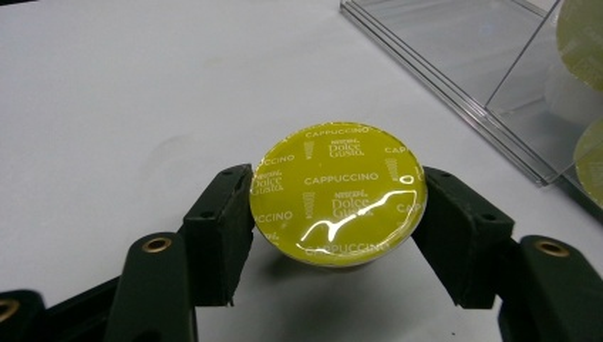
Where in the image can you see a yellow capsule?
(339, 193)
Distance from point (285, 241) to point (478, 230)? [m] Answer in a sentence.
As the crow flies, point (478, 230) to point (285, 241) is 0.048 metres.
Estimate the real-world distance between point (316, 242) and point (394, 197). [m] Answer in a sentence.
The segment joining point (316, 242) and point (394, 197) has a length of 0.026 metres.
